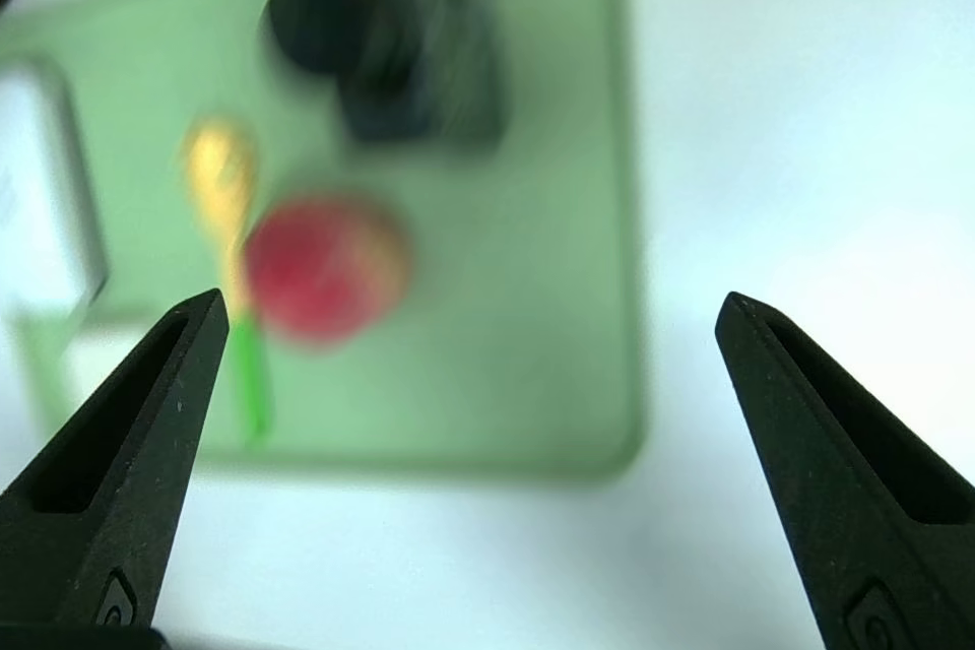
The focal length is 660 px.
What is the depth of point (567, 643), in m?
0.35
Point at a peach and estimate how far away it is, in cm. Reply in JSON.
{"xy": [328, 256], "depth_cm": 26.8}
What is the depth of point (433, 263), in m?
0.33
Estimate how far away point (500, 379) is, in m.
0.33
